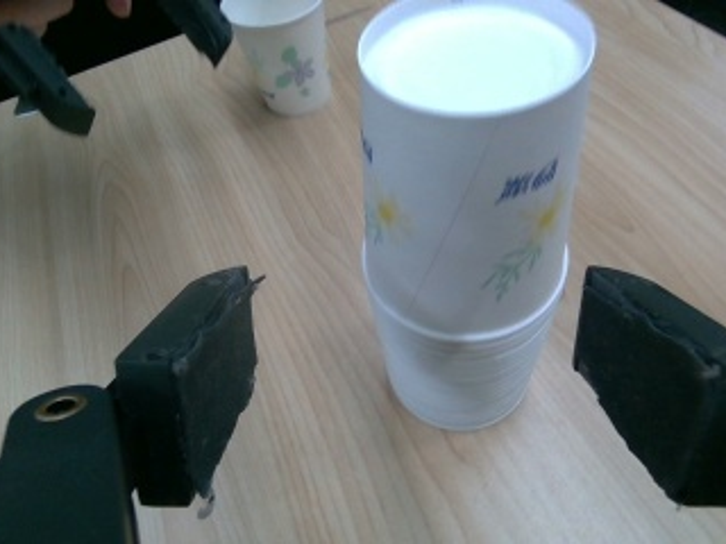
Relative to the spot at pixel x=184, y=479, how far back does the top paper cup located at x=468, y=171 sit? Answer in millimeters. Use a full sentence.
The top paper cup located at x=468, y=171 is farther by 39 mm.
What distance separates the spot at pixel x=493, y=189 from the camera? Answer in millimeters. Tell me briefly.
Maybe 113 mm.
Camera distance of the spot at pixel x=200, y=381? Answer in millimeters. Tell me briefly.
About 72 mm from the camera.
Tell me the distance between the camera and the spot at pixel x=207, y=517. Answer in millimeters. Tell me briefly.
About 232 mm from the camera.
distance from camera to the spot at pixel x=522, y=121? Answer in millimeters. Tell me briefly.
101 mm.
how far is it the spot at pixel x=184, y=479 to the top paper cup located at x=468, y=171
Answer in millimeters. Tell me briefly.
82 mm
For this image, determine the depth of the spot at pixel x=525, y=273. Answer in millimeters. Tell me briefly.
It's about 137 mm away.
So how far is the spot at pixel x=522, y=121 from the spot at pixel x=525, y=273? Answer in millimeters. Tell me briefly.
About 49 mm, straight-line.
